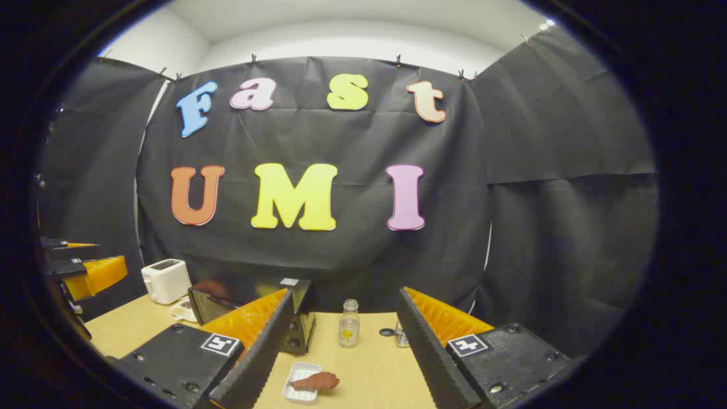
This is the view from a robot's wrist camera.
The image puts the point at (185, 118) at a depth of twenty-seven inches.
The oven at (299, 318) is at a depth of sixteen inches.
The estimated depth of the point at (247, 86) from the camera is thirty-one inches.
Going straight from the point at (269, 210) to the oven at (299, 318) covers twenty-one inches.
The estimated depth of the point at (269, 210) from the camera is thirty-two inches.
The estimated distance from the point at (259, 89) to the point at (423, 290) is fifty-two inches.
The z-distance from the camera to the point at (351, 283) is thirty-two inches.
